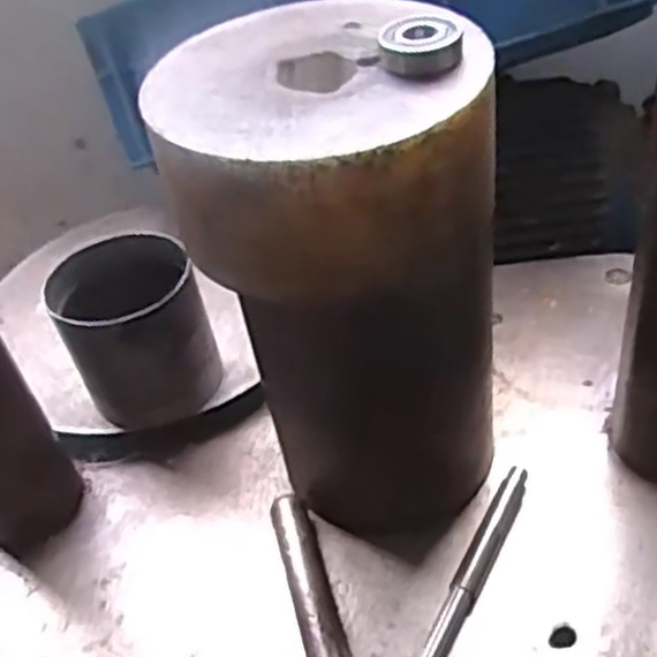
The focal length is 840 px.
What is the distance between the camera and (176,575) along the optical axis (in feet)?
1.574

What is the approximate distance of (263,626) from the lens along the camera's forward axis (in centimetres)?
44.1

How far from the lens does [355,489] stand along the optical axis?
1.529 feet

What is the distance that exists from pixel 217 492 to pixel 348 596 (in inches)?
4.64

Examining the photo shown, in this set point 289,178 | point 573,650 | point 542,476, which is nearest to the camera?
point 289,178

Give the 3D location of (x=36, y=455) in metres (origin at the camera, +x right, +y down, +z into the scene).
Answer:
(-0.168, 0.074, 0.490)

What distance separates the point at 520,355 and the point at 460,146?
272mm

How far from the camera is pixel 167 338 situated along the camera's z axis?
0.505 meters

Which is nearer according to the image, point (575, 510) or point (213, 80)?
point (213, 80)

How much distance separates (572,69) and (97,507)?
57.9 cm

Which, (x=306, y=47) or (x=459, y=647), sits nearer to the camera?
(x=306, y=47)

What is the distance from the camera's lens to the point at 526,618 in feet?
1.405

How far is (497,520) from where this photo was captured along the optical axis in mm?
462

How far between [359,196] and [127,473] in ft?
0.985

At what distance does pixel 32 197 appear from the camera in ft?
3.676

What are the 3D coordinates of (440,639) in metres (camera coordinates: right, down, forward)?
(0.057, 0.158, 0.413)

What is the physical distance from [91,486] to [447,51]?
0.349m

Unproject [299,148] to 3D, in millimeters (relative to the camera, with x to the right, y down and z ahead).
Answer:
(-10, -66, 314)

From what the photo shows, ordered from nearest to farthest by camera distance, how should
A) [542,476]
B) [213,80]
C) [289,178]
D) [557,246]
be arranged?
[289,178]
[213,80]
[542,476]
[557,246]

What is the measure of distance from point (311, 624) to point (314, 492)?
0.086 metres

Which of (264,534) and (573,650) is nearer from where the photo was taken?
(573,650)

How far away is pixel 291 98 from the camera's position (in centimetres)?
34.5

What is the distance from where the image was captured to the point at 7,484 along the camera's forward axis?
48.3 centimetres
